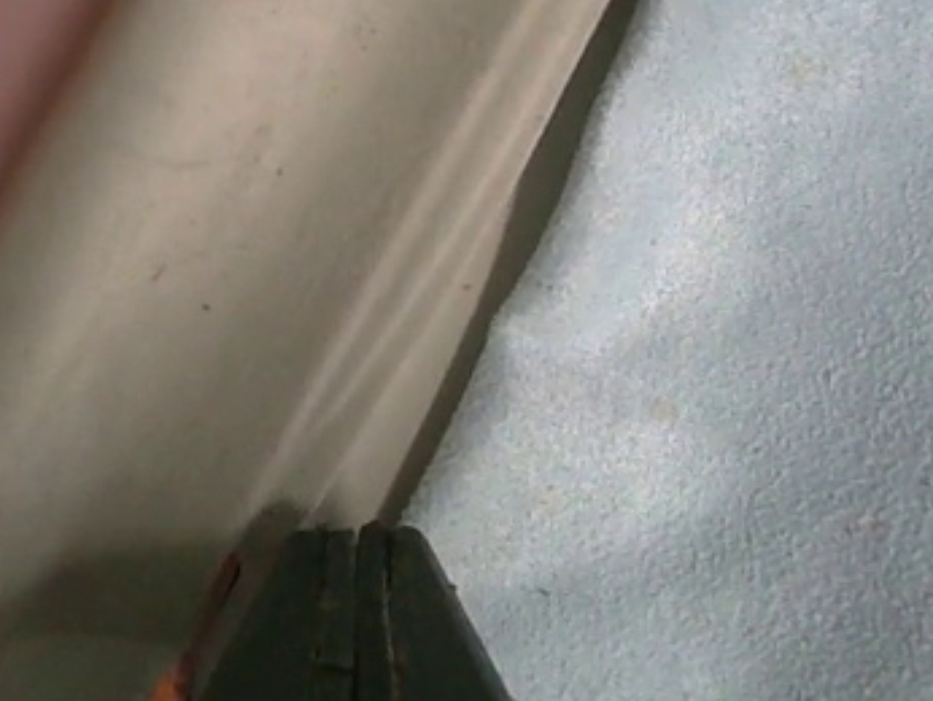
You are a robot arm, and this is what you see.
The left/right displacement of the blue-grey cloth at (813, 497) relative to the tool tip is 42 mm right.
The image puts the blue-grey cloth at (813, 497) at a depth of 95 mm.
